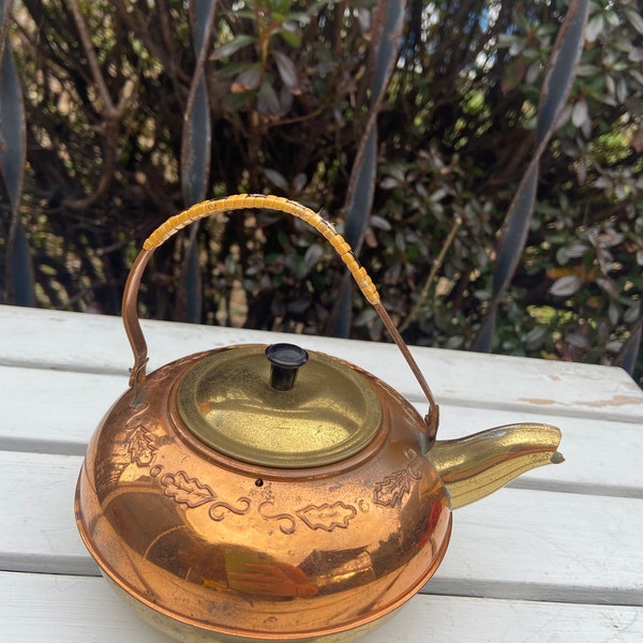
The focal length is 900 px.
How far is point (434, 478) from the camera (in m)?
0.464
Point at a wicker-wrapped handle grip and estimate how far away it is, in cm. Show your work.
Location: (254, 205)
Edges: (136, 258), (385, 310)
Size in the image = sqrt((385 - 136)**2 + (310 - 258)**2) = 254 px
True size ~ 12.3 cm
Depth = focal length * true size / size in the image = 900 * 12.3 / 254 = 43.6 cm
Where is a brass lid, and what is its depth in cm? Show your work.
Location: (280, 414)
Edges: (177, 397), (380, 420)
Size in the image = sqrt((380 - 177)**2 + (420 - 397)**2) = 204 px
True size ~ 10.0 cm
Depth = focal length * true size / size in the image = 900 * 10.0 / 204 = 44.1 cm
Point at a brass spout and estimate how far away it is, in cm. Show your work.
Location: (493, 459)
Edges: (439, 475), (559, 436)
Size in the image = sqrt((559 - 439)**2 + (475 - 436)**2) = 126 px
True size ~ 6.5 cm
Depth = focal length * true size / size in the image = 900 * 6.5 / 126 = 46.4 cm
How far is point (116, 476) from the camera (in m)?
0.438
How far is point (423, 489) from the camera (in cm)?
45.3
